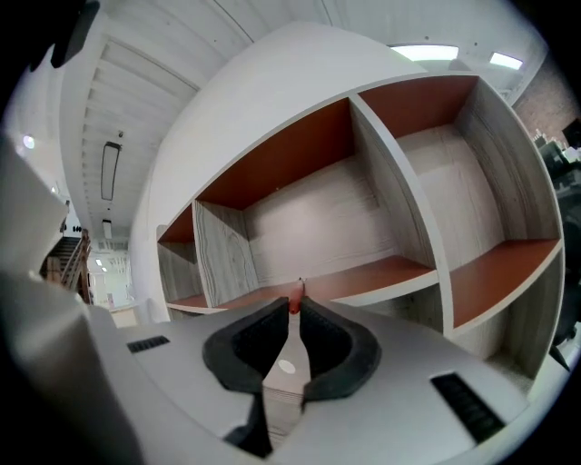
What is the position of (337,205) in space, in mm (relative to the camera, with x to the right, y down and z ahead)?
(82, -48, 247)

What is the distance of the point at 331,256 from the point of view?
0.247 meters

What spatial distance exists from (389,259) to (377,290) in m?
0.116

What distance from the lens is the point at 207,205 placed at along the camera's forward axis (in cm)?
25.4

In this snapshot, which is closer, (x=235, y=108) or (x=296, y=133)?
(x=296, y=133)

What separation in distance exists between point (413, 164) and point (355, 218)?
151 millimetres

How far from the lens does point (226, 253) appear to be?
26.1cm

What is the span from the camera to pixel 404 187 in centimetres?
10.3

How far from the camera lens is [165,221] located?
64.9cm

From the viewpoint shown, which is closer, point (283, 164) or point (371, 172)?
point (371, 172)

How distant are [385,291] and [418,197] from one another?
0.275ft

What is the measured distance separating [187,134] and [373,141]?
106.8 centimetres

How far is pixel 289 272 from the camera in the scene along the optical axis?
282 millimetres

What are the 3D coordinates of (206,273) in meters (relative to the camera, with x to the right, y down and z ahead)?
(-0.151, 0.074, 0.210)

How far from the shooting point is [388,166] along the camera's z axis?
0.385ft

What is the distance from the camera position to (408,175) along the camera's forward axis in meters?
0.092

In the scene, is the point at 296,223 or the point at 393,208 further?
the point at 296,223

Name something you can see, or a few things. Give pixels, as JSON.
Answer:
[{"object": "slim red pen", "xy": [295, 297]}]
